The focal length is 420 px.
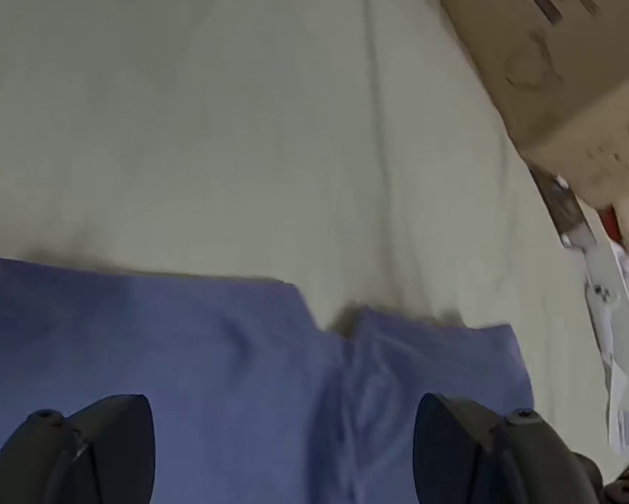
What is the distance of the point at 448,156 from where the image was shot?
20.26 inches

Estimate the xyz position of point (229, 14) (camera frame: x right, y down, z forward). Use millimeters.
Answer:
(-85, -244, 376)

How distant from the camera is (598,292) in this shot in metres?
0.661

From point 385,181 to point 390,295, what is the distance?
0.122 meters

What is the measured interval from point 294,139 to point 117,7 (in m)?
0.201

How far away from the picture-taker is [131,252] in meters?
0.232

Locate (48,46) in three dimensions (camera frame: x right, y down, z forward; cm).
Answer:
(-19.8, -15.3, 24.2)

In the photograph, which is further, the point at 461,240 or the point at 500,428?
the point at 461,240

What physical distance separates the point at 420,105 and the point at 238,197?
0.349m

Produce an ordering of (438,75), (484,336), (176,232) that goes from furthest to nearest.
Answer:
(438,75)
(484,336)
(176,232)

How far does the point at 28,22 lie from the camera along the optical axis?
23.7 cm

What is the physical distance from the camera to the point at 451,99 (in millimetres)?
614

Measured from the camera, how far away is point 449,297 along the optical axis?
0.397 metres

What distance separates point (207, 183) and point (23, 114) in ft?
0.451

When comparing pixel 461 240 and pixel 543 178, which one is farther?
pixel 543 178

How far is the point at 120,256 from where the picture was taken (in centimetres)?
22.6

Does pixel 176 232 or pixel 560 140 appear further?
pixel 560 140

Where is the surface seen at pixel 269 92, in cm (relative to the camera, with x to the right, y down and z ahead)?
(-4.0, -14.6, 36.0)

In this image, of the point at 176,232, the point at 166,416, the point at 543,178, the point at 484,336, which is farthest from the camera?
the point at 543,178

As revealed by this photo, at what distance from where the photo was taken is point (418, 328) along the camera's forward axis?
1.100 feet

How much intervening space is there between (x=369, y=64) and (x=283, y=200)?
0.938ft

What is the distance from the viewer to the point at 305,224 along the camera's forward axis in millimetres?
321

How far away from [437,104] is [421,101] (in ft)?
0.135
